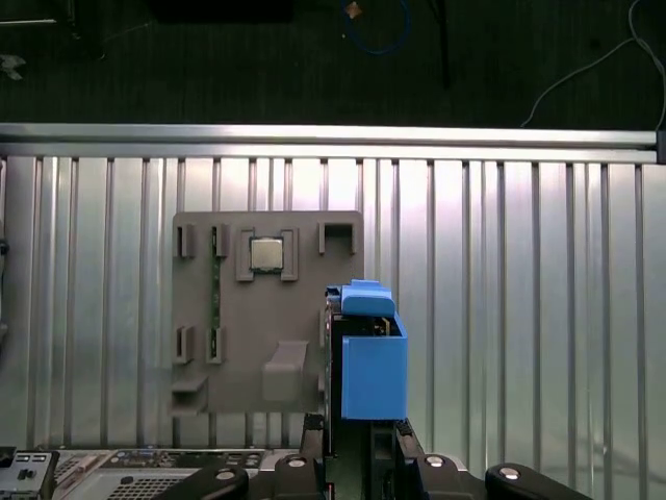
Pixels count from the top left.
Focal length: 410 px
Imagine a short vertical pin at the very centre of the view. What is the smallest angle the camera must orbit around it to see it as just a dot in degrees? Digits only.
3
